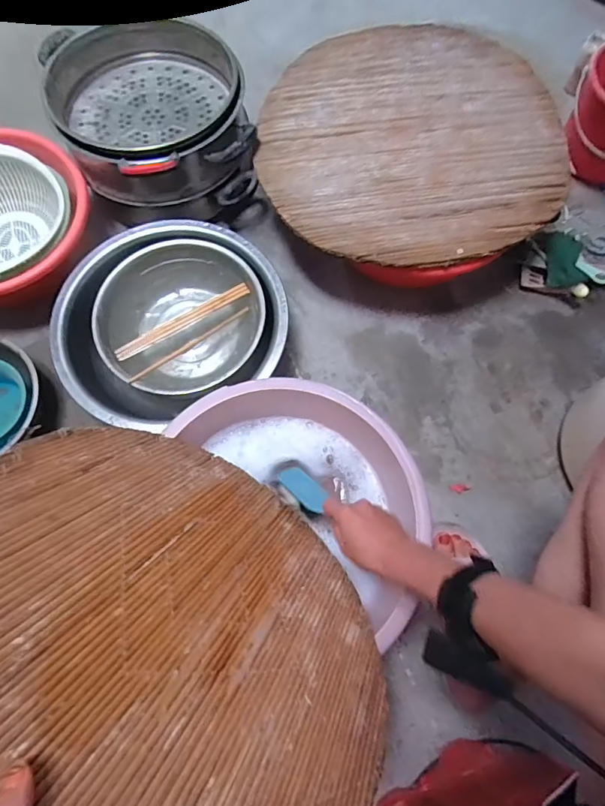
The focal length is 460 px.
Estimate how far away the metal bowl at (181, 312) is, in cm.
75.7
